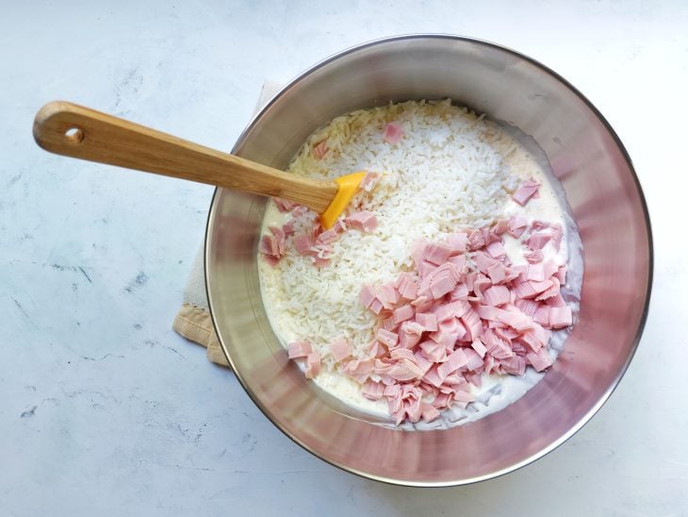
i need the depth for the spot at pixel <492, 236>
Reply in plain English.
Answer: The camera sees the spot at pixel <492, 236> at a depth of 58.1cm.
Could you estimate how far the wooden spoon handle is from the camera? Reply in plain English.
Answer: The z-distance from the camera to the wooden spoon handle is 46.1cm.
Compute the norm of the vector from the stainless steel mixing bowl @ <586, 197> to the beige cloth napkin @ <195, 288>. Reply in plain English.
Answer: The distance from the stainless steel mixing bowl @ <586, 197> to the beige cloth napkin @ <195, 288> is 28.4cm.
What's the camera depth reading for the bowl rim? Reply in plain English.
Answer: The bowl rim appears at a camera distance of 51.6cm.
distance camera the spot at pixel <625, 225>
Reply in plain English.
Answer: From the lens, the spot at pixel <625, 225> is about 54.1cm away.
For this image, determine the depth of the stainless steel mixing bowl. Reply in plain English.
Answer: In camera coordinates, the stainless steel mixing bowl has a depth of 57.5cm.
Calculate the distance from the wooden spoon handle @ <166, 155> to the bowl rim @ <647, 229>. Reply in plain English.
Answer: The direct distance between the wooden spoon handle @ <166, 155> and the bowl rim @ <647, 229> works out to 29.2cm.
